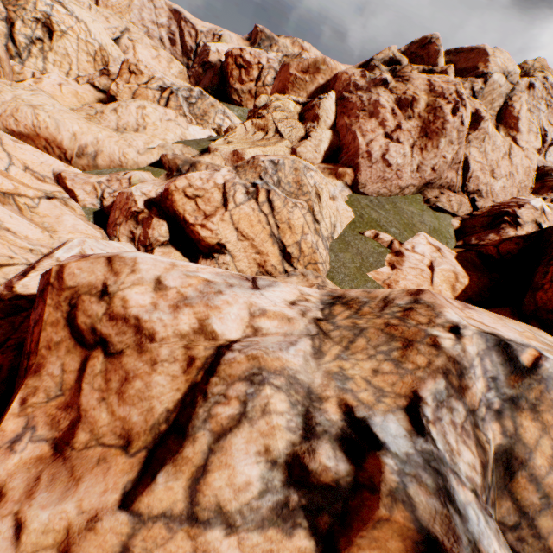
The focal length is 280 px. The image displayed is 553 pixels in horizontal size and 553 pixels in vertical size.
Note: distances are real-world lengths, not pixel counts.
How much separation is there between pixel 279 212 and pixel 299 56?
238 feet

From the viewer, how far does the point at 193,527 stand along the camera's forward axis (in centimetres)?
268

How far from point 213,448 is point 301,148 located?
13.7 metres

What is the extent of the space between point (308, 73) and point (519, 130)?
1278cm

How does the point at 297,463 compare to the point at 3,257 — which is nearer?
the point at 297,463

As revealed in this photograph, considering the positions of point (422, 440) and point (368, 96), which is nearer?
point (422, 440)

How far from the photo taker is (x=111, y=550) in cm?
268

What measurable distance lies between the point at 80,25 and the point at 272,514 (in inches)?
2111

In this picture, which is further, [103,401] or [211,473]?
[103,401]

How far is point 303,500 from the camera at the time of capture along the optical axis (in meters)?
2.71

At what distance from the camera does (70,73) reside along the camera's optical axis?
35500 mm

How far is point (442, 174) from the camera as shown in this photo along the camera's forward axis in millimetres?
13547

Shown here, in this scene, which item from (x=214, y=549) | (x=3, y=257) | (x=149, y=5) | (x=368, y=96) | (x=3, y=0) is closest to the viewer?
(x=214, y=549)

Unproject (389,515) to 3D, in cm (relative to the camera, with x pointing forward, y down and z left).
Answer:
(246, 212, -100)

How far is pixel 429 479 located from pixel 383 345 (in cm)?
159

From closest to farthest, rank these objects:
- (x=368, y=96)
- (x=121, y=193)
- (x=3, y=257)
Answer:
(x=3, y=257)
(x=121, y=193)
(x=368, y=96)

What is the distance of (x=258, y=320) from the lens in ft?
13.7

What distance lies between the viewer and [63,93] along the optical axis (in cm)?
2725

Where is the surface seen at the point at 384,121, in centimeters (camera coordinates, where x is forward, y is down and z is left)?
(1348, -756, -529)

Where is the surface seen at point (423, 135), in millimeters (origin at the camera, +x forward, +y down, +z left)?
(13078, -6682, -6968)

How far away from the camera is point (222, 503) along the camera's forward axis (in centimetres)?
273

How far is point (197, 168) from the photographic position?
11703mm

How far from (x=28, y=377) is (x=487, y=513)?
5.93 meters
